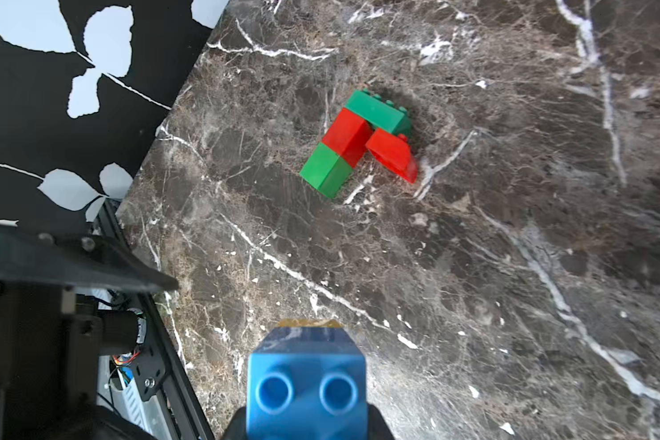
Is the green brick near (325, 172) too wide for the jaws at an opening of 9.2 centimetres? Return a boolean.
false
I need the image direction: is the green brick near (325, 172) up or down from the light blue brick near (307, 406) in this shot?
up
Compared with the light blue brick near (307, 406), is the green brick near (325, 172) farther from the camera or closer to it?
farther
